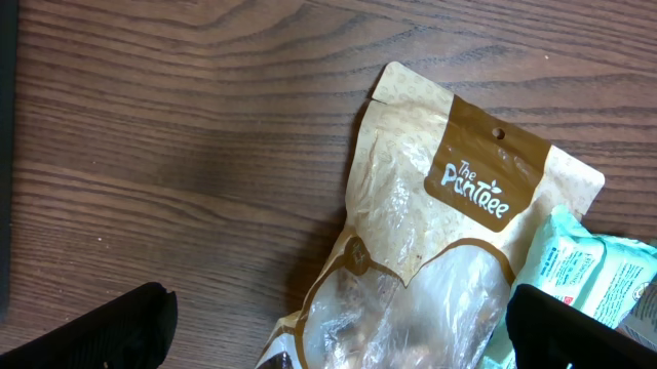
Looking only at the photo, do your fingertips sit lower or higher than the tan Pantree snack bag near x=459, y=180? The fingertips are lower in the photo.
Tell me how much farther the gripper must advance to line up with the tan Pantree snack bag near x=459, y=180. It's 94 millimetres.
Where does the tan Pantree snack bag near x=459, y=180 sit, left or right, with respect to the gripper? Right.
